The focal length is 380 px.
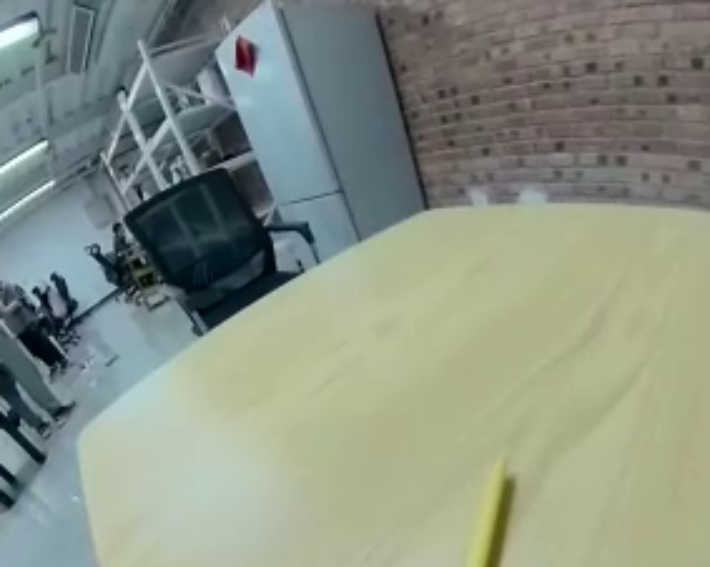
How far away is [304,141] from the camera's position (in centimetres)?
168.4

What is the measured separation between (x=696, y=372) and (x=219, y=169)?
5.928ft

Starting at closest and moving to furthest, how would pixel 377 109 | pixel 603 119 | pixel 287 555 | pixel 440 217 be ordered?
pixel 287 555 → pixel 440 217 → pixel 603 119 → pixel 377 109

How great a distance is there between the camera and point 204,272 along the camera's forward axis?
5.171 feet

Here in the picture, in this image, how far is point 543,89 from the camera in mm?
1393

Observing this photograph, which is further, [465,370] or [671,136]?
[671,136]

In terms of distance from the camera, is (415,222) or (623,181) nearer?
(415,222)

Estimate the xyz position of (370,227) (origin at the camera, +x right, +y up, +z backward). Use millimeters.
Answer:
(64, 254, -1812)

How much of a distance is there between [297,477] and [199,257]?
153.8 cm

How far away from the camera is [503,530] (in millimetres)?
104

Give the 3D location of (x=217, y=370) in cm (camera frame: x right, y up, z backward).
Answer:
(-12.3, -6.9, -33.4)

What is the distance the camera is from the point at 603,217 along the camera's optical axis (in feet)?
1.284

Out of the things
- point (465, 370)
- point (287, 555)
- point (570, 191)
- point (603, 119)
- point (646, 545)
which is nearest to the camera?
point (646, 545)

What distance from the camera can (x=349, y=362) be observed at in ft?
0.844

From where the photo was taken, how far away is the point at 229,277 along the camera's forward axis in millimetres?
1663

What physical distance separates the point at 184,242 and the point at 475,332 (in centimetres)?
154.3

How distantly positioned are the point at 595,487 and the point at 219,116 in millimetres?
3440

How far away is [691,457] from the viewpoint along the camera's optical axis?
9.9 cm

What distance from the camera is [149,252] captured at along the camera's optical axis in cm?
151.2

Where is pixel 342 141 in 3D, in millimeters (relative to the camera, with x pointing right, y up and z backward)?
(-63, 590, -1691)

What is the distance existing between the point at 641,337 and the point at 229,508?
244 mm

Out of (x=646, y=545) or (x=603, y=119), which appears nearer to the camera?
(x=646, y=545)

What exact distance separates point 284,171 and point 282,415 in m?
1.767
